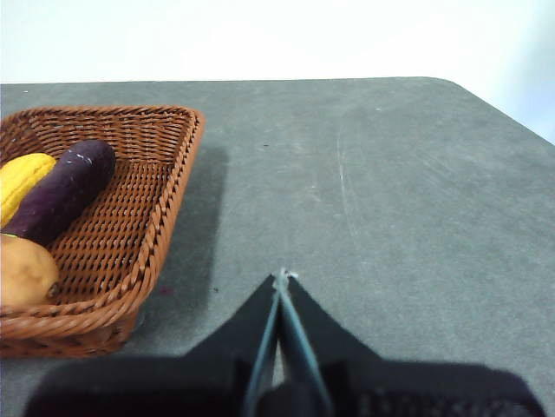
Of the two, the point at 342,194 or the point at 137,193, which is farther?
the point at 342,194

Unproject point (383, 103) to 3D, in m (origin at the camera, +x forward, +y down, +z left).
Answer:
(0.641, -0.169, -0.162)

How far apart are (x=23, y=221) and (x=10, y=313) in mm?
118

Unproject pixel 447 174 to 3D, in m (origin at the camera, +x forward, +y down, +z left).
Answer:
(0.444, -0.038, -0.184)

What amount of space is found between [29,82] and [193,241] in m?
0.562

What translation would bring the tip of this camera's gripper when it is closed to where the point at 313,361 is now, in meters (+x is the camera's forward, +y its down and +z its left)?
(-0.045, 0.001, -0.005)

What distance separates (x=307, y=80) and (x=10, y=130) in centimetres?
50.4

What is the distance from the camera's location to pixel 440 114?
602 mm

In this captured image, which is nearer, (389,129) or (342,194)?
(342,194)

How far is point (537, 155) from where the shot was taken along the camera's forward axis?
485mm

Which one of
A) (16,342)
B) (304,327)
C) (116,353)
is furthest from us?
(116,353)

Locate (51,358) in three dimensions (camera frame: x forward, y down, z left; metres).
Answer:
(0.240, 0.092, 0.142)

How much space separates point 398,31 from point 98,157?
1.823ft

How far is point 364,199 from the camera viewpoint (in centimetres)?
39.9

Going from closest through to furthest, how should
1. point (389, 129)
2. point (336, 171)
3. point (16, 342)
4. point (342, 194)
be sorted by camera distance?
1. point (16, 342)
2. point (342, 194)
3. point (336, 171)
4. point (389, 129)

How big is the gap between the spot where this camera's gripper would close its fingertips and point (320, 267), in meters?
0.194

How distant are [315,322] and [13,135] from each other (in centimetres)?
40.4

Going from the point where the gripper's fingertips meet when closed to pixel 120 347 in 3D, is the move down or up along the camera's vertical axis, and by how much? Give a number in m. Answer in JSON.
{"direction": "down", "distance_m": 0.059}

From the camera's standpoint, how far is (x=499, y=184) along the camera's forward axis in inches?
16.82

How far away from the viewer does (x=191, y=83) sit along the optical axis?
0.708 m

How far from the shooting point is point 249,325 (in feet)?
0.300

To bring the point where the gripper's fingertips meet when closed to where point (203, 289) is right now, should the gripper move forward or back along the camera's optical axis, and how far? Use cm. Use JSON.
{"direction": "forward", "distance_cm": 16.8}

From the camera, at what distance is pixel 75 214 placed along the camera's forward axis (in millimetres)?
324

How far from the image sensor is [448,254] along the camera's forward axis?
331mm

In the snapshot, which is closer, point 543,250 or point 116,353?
point 116,353

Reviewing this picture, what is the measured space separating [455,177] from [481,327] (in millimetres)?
214

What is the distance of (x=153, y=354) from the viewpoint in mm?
245
